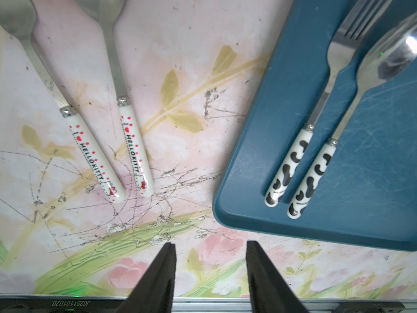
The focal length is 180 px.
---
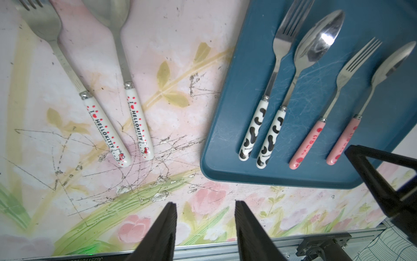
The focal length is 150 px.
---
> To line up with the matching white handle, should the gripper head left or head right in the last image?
left
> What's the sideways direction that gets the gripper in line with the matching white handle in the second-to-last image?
right
